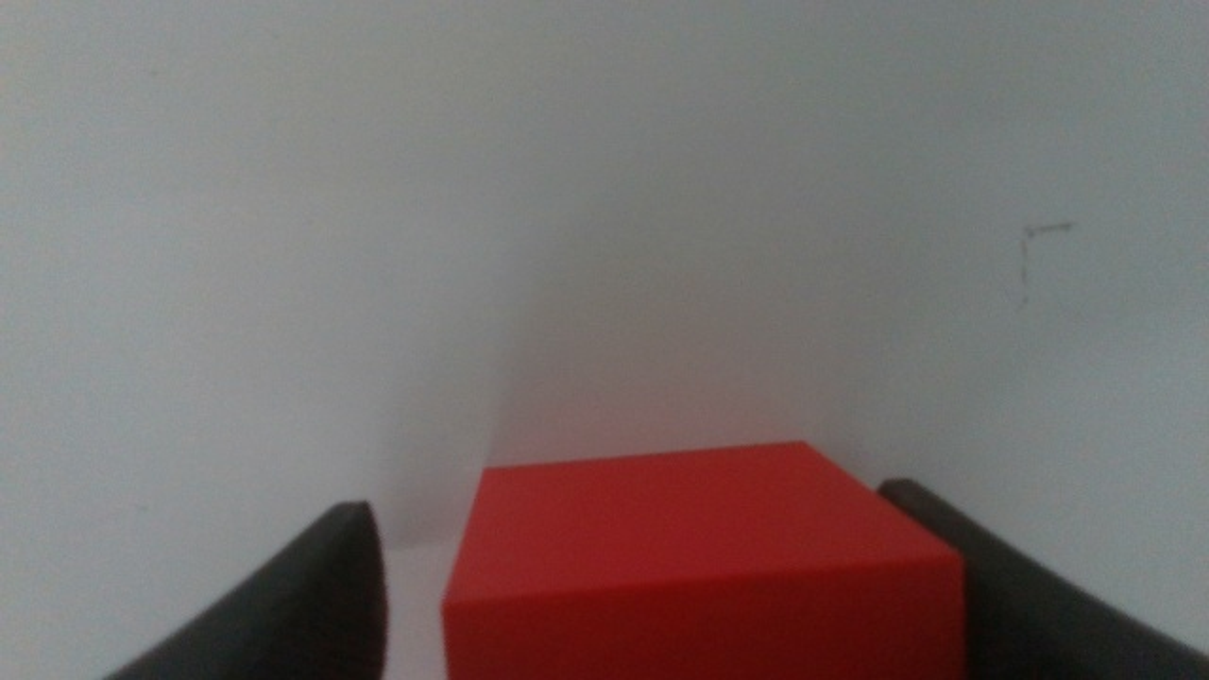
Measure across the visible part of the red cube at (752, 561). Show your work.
True size ≈ 5.6 cm
Opposite edges: (458, 561), (960, 561)
Apparent size = 960 − 458 = 502 px
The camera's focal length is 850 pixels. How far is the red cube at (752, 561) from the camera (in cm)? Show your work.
Distance = focal length × true size / apparent size = 850 × 5.6 / 502 = 9.5 cm
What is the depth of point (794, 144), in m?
0.14
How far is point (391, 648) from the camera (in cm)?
14.4
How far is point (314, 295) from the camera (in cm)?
14.2
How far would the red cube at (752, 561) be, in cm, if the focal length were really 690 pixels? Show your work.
Distance = focal length × true size / apparent size = 690 × 5.6 / 502 = 7.7 cm
